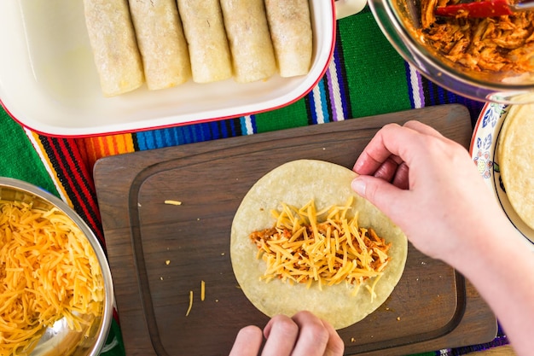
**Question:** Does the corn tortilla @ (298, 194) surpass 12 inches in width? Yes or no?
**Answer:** no

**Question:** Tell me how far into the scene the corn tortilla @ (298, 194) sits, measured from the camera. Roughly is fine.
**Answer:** 26 inches

